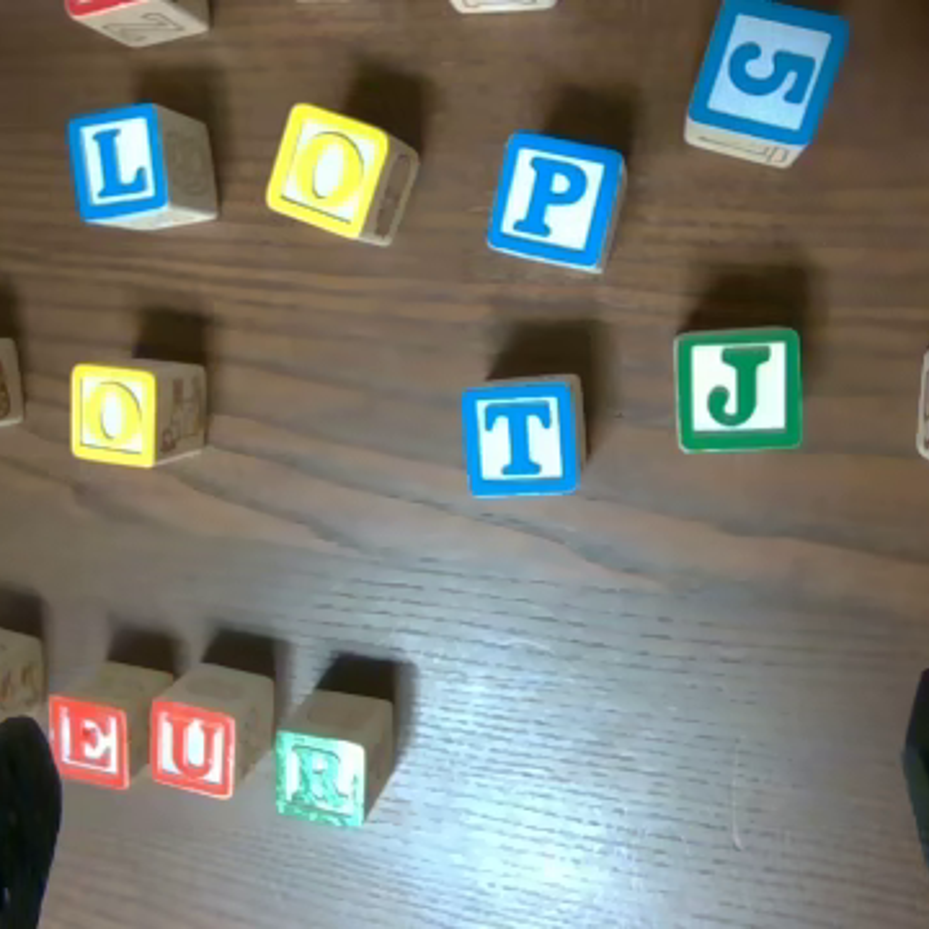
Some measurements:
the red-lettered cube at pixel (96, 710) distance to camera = 0.28 m
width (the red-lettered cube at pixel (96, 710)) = 0.03 m
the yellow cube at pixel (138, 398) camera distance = 0.25 m
